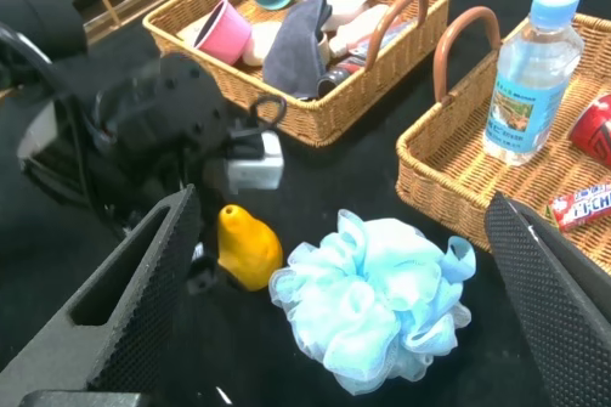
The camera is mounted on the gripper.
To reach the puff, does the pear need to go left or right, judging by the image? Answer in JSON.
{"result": "right"}
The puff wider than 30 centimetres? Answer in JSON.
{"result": false}
